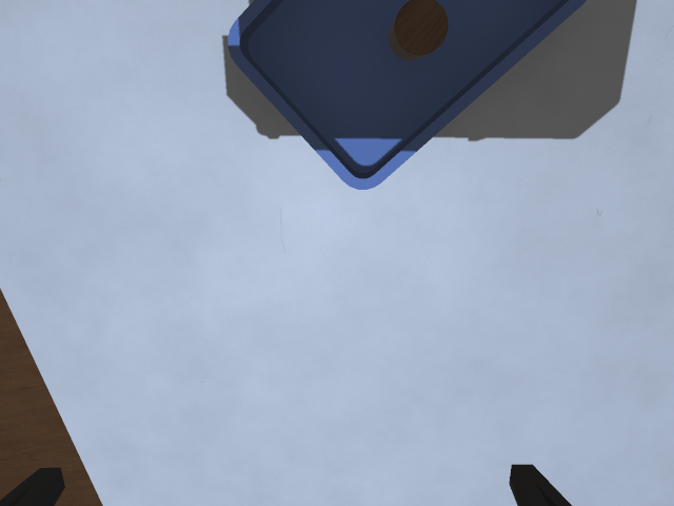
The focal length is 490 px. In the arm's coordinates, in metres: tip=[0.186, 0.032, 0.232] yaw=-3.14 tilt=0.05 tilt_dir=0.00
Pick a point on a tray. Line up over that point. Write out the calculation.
Tray: at (372, 86)
Where the gripper would land: (335, 217)
Gap right in the image ≈ 0.019 m
Gap up in the image ≈ 0.072 m
Image right, in the arm's axes = (cos(yaw), sin(yaw)) = (cos(-3.14), sin(-3.14)) = (-1.000, -0.002)
Image up, in the arm's axes = (-sin(yaw), cos(yaw)) = (0.002, -1.000)
Move = gap right · image right + gap up · image up = 0.019 · (-1.000, -0.002) + 0.072 · (0.002, -1.000) = (-0.019, -0.072) m
Goal = tip + move = (0.186, 0.032) + (-0.019, -0.072) = (0.167, -0.040) m
Distance to move = √((-0.019)² + (-0.072)²) = 0.074 m
Lined up already (within 0.02 m)? 0.074 ≥ 0.02, so no
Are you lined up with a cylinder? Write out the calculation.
Cylinder: at (418, 30)
Where the gripper would land: (335, 217)
Gap right in the image ≈ 0.038 m
Gap up in the image ≈ 0.095 m
Image right, in the arm's axes = (cos(yaw), sin(yaw)) = (cos(-3.14), sin(-3.14)) = (-1.000, -0.002)
Image up, in the arm's axes = (-sin(yaw), cos(yaw)) = (0.002, -1.000)
Move = gap right · image right + gap up · image up = 0.038 · (-1.000, -0.002) + 0.095 · (0.002, -1.000) = (-0.038, -0.095) m
Goal = tip + move = (0.186, 0.032) + (-0.038, -0.095) = (0.148, -0.063) m
Distance to move = √((-0.038)² + (-0.095)²) = 0.102 m
Lined up (within 0.02 m)? 0.102 ≥ 0.02, so no
